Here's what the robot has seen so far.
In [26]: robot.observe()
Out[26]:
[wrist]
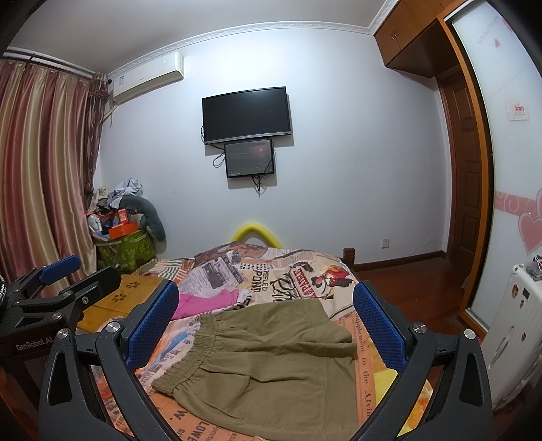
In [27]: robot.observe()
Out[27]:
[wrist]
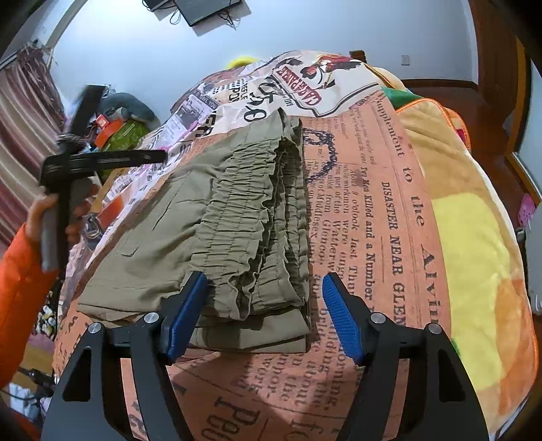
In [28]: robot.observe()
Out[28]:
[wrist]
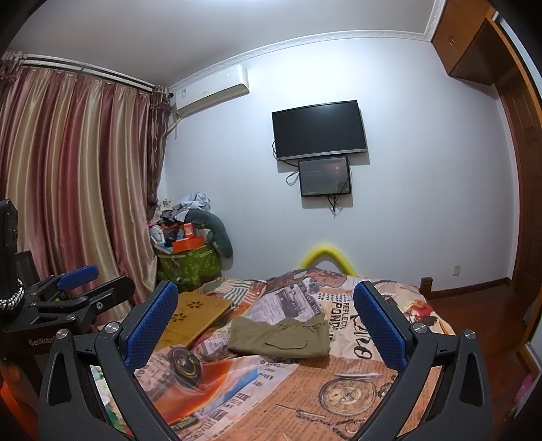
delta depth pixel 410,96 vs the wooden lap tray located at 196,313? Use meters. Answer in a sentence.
Depth difference is 0.33 metres.
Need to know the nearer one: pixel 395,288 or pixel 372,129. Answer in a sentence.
Pixel 395,288 is the nearer one.
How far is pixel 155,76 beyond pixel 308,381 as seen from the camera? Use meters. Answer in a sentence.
The gap is 1.29 metres.
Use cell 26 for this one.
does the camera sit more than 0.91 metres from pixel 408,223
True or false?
true
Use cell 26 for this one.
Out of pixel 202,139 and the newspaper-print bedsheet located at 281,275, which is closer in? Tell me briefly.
Looks like the newspaper-print bedsheet located at 281,275.
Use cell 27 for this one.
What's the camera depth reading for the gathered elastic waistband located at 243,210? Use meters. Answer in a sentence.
The depth is 0.16 metres.
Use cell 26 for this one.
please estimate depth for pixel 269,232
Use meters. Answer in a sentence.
It's 1.84 metres away.
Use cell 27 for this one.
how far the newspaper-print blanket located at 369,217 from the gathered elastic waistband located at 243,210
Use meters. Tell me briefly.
Looks like 0.11 metres.
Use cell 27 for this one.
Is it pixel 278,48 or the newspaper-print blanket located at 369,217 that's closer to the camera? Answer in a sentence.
The newspaper-print blanket located at 369,217 is in front.
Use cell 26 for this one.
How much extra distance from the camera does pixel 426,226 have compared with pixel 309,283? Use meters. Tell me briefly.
Around 0.99 metres deeper.
